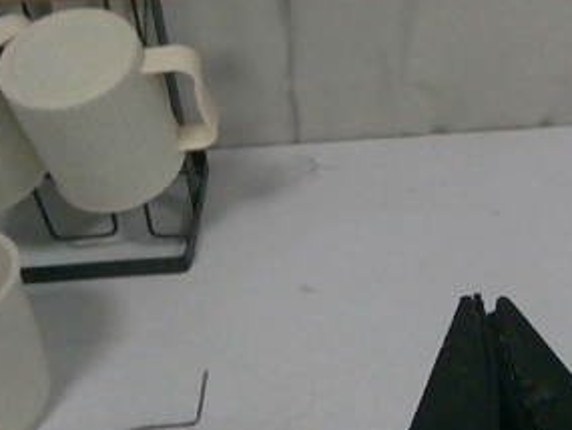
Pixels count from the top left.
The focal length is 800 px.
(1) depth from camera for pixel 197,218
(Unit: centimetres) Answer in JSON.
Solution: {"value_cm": 57.1}
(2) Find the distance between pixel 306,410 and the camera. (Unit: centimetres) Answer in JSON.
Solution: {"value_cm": 43.7}
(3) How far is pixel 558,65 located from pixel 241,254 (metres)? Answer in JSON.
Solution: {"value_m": 0.281}
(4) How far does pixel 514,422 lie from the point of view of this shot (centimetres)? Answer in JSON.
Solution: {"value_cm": 8.3}
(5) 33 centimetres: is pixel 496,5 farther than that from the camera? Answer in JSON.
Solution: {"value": true}
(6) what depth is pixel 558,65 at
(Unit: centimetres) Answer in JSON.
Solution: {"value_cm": 59.2}
